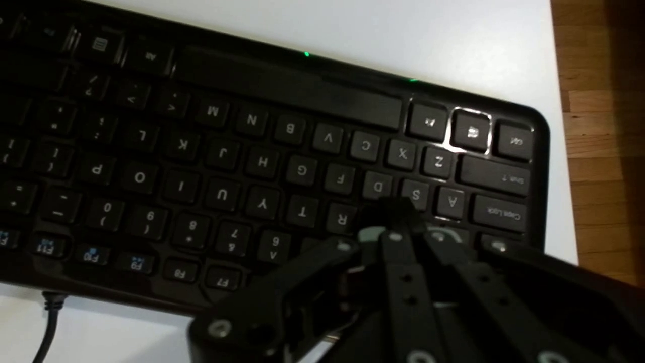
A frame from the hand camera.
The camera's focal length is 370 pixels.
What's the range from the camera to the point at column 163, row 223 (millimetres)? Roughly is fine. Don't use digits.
One hundred sixty-six millimetres

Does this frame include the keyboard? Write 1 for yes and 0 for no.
1

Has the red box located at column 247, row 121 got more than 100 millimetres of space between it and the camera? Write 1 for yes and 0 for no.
Not found

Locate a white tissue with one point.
Not in view

